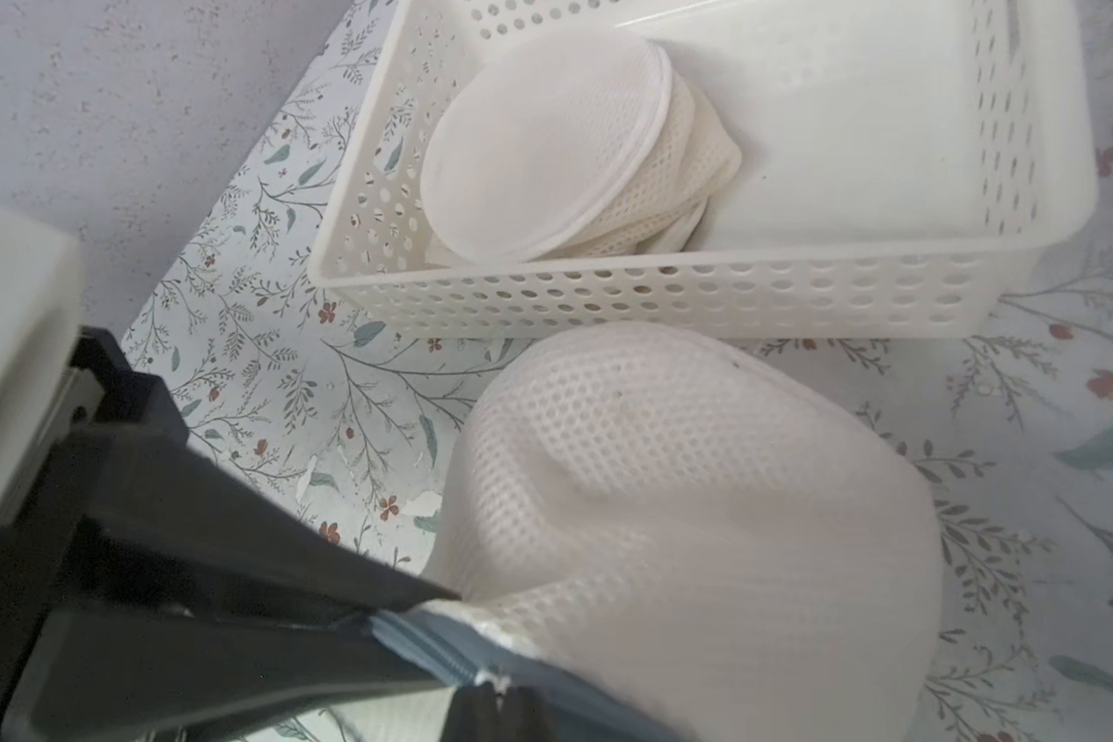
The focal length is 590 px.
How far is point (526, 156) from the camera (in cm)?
33.8
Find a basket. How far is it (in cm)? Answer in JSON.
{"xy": [858, 4], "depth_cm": 34.2}
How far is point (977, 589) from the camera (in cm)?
22.5
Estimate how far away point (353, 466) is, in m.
0.386
